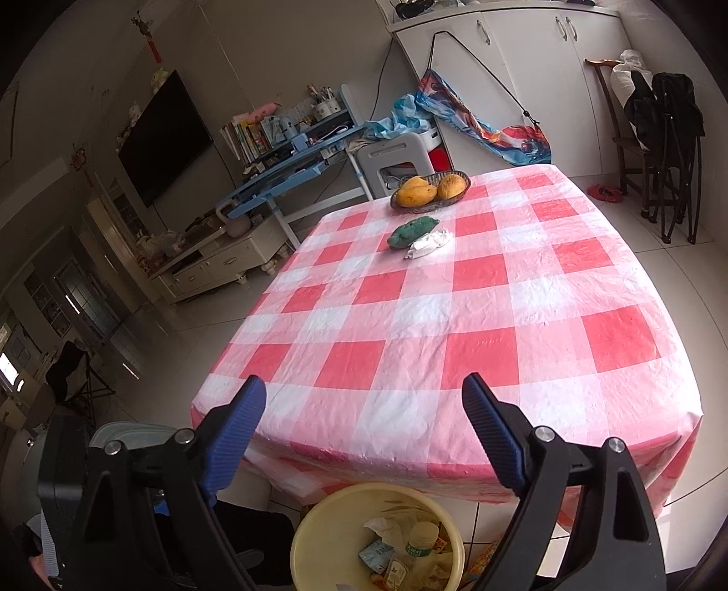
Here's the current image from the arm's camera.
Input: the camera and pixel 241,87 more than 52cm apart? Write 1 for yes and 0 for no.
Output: 1
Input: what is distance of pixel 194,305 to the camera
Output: 212.3cm
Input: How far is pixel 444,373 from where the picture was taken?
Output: 19.8cm
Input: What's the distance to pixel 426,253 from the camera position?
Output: 33.4cm
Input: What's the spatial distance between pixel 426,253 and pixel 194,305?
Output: 236.9cm
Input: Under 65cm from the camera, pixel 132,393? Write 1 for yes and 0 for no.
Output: 0
